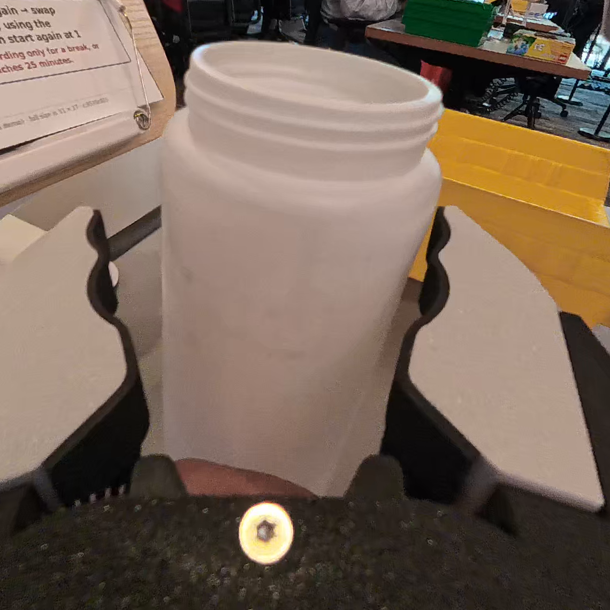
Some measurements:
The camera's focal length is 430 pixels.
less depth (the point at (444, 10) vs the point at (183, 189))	point at (183, 189)
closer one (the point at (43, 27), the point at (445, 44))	point at (43, 27)
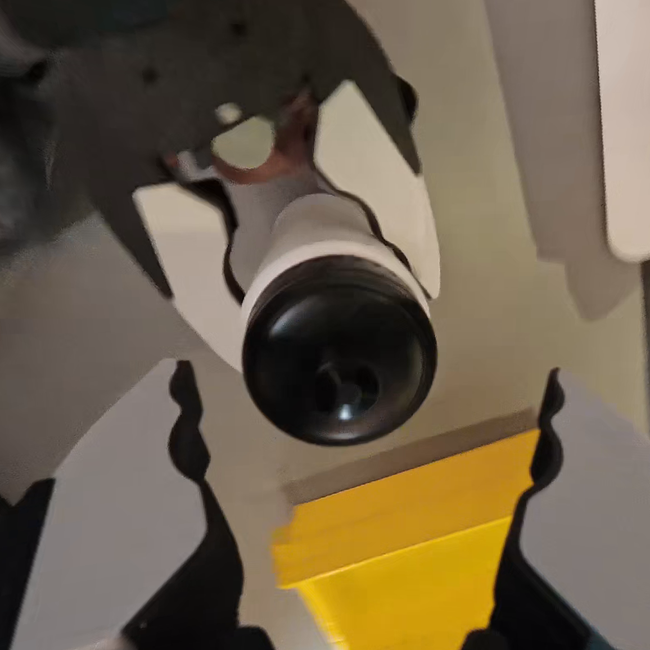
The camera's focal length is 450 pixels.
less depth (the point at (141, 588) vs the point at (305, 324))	point at (141, 588)
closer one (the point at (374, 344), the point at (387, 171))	point at (374, 344)
